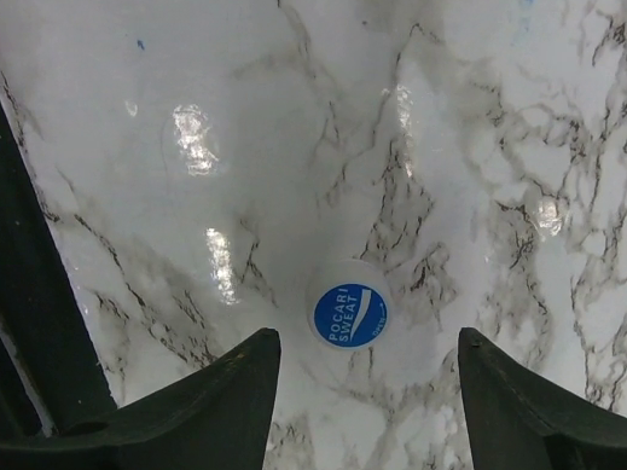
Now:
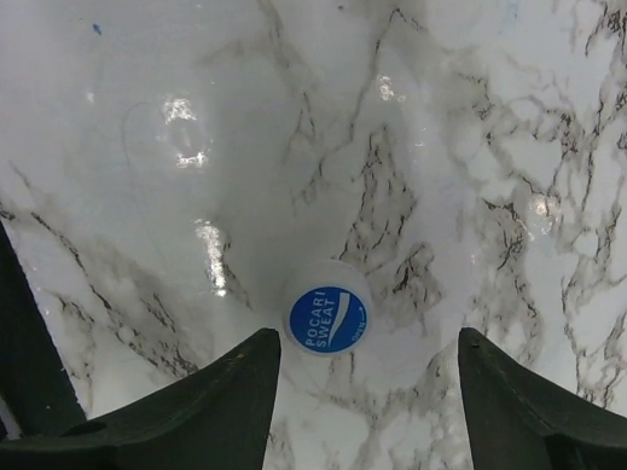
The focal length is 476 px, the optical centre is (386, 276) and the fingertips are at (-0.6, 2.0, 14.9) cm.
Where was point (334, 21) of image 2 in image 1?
[358, 35]
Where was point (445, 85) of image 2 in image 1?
[460, 94]
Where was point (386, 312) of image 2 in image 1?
[404, 309]
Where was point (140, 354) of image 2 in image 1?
[171, 349]
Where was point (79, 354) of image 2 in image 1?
[113, 349]
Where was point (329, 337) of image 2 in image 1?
[351, 332]
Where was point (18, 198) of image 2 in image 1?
[63, 201]
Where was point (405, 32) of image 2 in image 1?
[424, 45]
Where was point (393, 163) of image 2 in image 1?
[411, 168]
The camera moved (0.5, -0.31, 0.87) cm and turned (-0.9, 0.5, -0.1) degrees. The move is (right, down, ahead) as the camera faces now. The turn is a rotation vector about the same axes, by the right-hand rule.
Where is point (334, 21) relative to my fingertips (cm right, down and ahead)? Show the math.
In image 1: (358, 35)
Lens distortion: small
Without the rotation = (358, 35) rotated by (0.9, -0.5, 0.1) degrees = (354, 25)
Parallax in x = 354 − 334 = 20 px
Pixels from centre = 354 − 386 = -32 px
Depth = (focal length × move right − pixels from centre × move ahead) / parallax = (476 × 0.5 − (-32) × 0.87) / 20 = (238 − (-27.84)) / 20 = 265.84 / 20 = 13.3 cm
Right of the camera = (x − centre x) × depth / focal length = (334 − 386) × 13.3 / 476 = -1.5 cm
Down from the camera = (y − centre y) × depth / focal length = (21 − 276) × 13.3 / 476 = -7.1 cm
Offset = (right, down, depth) − fingertips = (-1.5, -7.1, 13.3) − (-0.6, 2.0, 14.9) = (-0.9, -9.1, -1.6) cm
If I closed now, would that point be between the fingertips? no
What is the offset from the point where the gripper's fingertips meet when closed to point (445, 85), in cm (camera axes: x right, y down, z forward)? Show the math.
In image 1: (460, 94)
Lens distortion: small
Without the rotation = (460, 94) rotated by (0.9, -0.5, 0.1) degrees = (457, 86)
Parallax in x = 457 − 445 = 12 px
Pixels from centre = 457 − 386 = 71 px
Depth = (focal length × move right − pixels from centre × move ahead) / parallax = (476 × 0.5 − 71 × 0.87) / 12 = (238 − 61.77) / 12 = 176.23 / 12 = 14.7 cm
Right of the camera = (x − centre x) × depth / focal length = (445 − 386) × 14.7 / 476 = 1.8 cm
Down from the camera = (y − centre y) × depth / focal length = (85 − 276) × 14.7 / 476 = -5.9 cm
Offset = (right, down, depth) − fingertips = (1.8, -5.9, 14.7) − (-0.6, 2.0, 14.9) = (2.4, -7.9, -0.2) cm
If I closed now, would that point be between the fingertips? no
